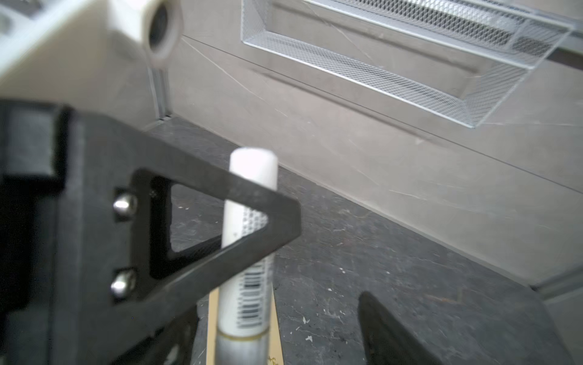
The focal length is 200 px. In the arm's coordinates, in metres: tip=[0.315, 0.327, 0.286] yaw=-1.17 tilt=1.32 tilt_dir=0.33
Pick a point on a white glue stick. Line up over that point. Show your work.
White glue stick: pixel (243, 293)
Going straight down, the gripper lands at: (276, 299)
Error right in the image ≈ -0.016 m
Error up in the image ≈ -0.002 m
Image right, in the arm's axes = (cos(yaw), sin(yaw)) = (cos(-1.17), sin(-1.17)) = (0.390, -0.921)
Image up, in the arm's axes = (-sin(yaw), cos(yaw)) = (0.921, 0.390)
Move = error right × image right + error up × image up = -0.016 × (0.390, -0.921) + (-0.002) × (0.921, 0.390) = (-0.008, 0.014) m
New position = tip + move = (0.315, 0.327) + (-0.008, 0.014) = (0.307, 0.341) m
Distance to move = √((-0.008)² + 0.014²) = 0.016 m
Lined up before the move (within 0.02 m)? 0.016 < 0.02, so yes
